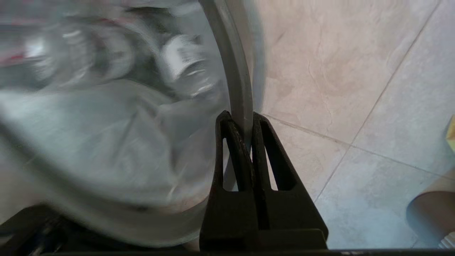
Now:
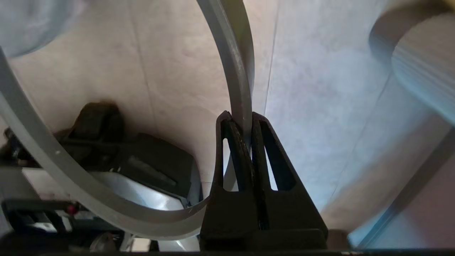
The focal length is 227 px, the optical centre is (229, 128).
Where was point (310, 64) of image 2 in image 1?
[350, 212]
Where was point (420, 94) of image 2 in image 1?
out of view
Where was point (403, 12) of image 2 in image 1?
[446, 200]
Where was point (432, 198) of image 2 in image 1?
out of view
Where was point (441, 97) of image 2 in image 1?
out of view
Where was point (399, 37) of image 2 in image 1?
[448, 227]
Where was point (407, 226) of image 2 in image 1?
out of view
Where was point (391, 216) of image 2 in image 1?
out of view
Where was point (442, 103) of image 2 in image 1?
out of view
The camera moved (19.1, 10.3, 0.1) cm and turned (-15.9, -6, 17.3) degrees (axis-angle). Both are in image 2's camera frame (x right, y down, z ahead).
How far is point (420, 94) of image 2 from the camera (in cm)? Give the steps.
In image 1: out of view, so can't triangulate
Depth by eye ≈ 40.9 cm
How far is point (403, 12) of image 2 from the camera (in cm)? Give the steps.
In image 1: (446, 200)
Lens distortion: too large to triangulate
Depth by eye ≈ 44.3 cm
